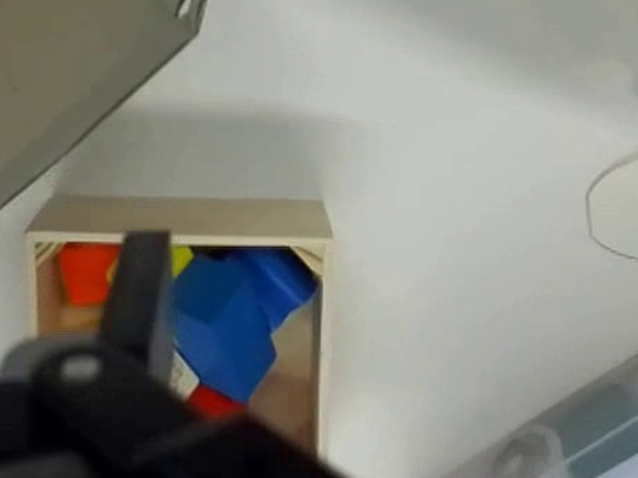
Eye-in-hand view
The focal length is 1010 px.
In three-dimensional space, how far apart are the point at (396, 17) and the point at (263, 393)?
About 19.9 cm.
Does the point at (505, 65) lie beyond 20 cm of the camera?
Yes.
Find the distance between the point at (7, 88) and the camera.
Somewhere near 32.9 cm.
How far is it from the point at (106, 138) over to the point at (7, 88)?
It comes to 14.3 cm.
